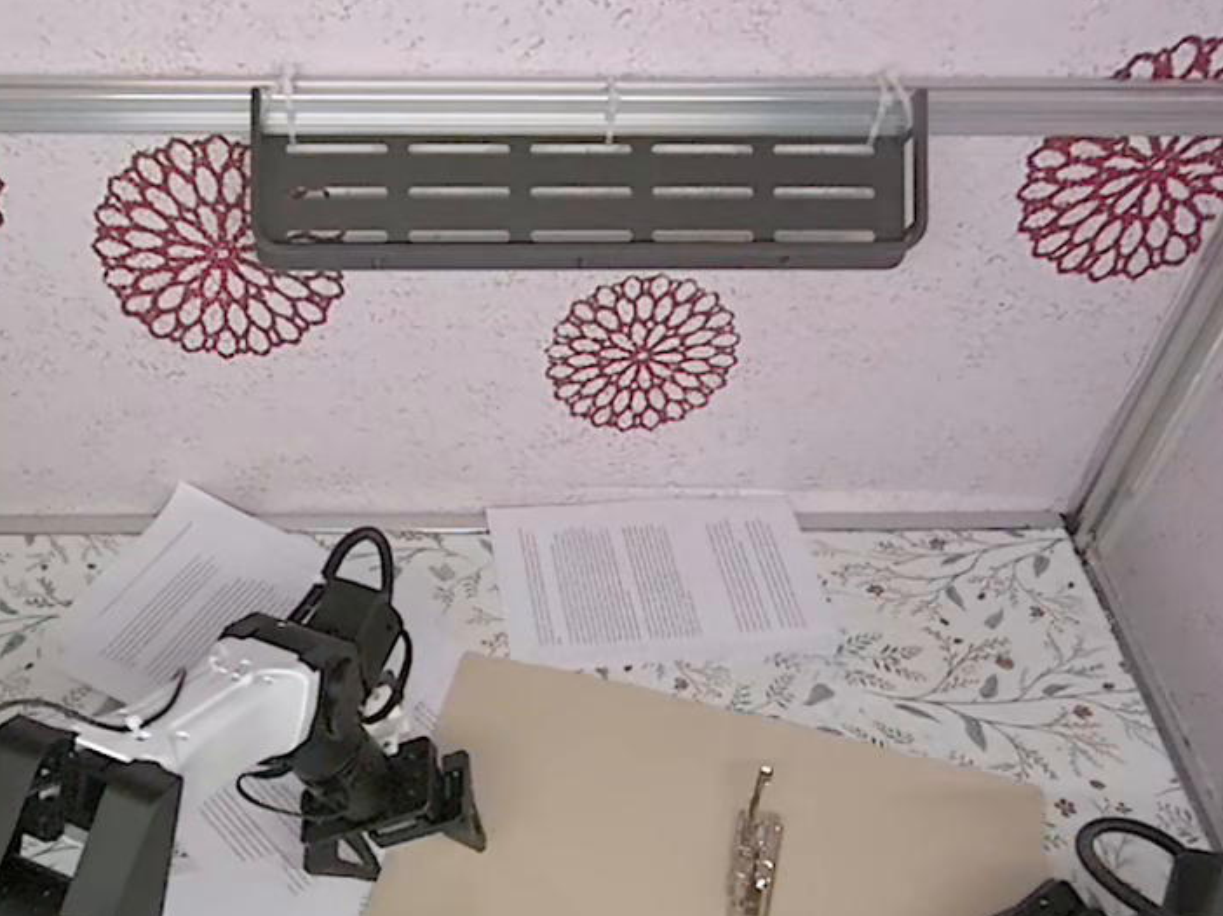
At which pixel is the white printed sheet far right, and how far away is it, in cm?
(704, 582), 119.5 cm
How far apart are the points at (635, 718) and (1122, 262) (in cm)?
55.4
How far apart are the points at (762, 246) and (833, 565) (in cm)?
36.4
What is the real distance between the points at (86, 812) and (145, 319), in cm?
61.6
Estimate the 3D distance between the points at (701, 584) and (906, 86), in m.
0.442
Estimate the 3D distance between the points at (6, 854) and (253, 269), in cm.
63.9
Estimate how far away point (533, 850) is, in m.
0.991
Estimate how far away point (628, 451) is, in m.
1.235
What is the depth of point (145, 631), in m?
1.156
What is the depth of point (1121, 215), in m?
1.044
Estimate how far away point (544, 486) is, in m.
1.259
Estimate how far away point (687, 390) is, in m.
1.187
